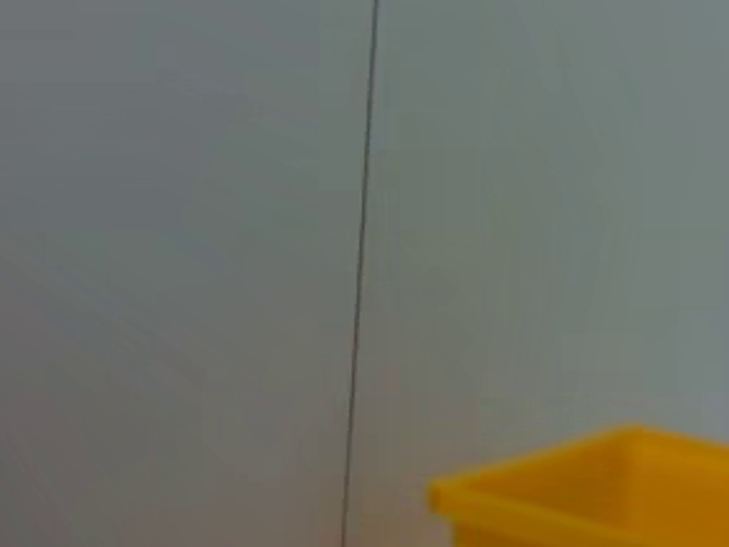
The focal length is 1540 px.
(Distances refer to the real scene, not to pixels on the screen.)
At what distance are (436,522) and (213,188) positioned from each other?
19.5 cm

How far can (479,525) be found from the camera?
0.509 m

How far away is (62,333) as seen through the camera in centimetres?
46.2

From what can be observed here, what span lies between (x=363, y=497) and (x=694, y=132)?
0.278m

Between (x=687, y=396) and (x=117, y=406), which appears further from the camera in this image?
(x=687, y=396)

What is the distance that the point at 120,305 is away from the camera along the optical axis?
0.479 metres

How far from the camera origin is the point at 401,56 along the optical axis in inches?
22.45

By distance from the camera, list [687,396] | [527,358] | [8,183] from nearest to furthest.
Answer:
[8,183]
[527,358]
[687,396]

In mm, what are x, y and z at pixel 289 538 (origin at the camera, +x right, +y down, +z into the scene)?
(-27, 95, 557)

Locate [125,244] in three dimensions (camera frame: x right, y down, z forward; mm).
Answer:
(-75, -9, 477)

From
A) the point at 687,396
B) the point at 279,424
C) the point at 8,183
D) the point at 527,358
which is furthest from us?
the point at 687,396

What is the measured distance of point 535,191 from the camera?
2.137 feet

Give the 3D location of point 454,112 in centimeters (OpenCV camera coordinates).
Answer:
(3.5, -6.3, 60.1)

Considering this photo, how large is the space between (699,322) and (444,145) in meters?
0.241

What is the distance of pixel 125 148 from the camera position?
0.472 meters

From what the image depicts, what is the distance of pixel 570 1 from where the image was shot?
25.74 inches

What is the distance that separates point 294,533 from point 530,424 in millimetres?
151

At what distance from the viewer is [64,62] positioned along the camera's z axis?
0.449 meters

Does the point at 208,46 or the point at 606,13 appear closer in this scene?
the point at 208,46

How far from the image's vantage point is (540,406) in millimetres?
676

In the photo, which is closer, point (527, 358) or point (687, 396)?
point (527, 358)

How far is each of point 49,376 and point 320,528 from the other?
14.8cm

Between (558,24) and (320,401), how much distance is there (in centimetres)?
20.1
